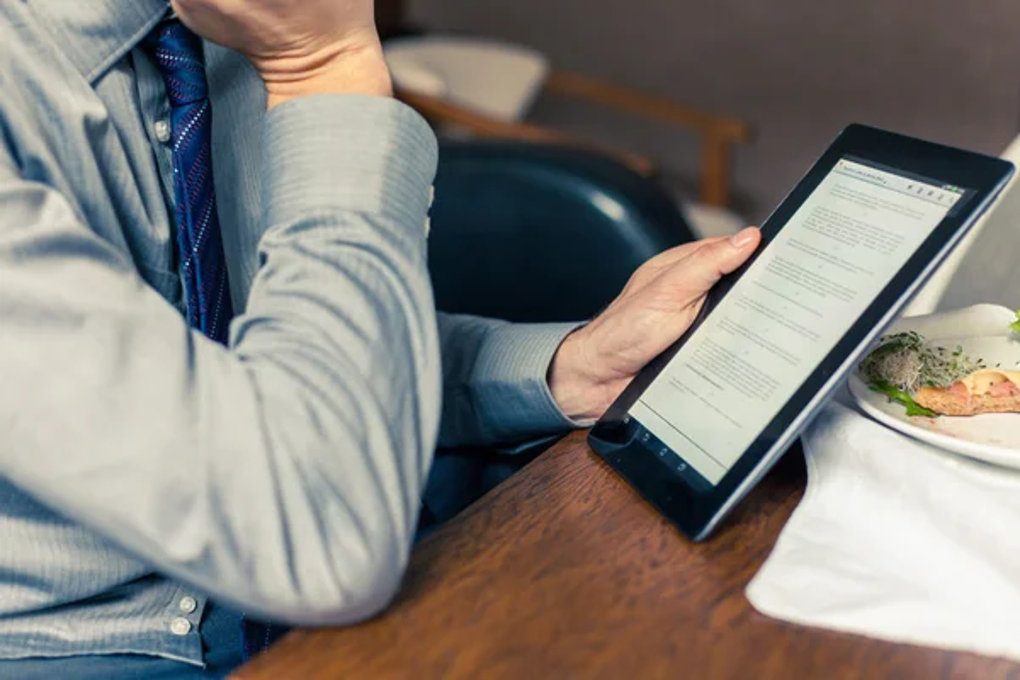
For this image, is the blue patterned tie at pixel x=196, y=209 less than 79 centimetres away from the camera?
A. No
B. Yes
A. No
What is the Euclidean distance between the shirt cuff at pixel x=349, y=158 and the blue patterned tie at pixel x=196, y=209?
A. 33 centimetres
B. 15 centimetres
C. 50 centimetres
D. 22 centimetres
B. 15 centimetres
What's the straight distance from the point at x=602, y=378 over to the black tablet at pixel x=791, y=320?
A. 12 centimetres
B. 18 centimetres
B. 18 centimetres
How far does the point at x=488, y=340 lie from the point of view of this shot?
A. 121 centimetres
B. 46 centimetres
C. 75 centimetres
A. 121 centimetres
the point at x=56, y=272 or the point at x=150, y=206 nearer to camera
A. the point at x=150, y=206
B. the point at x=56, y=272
B. the point at x=56, y=272
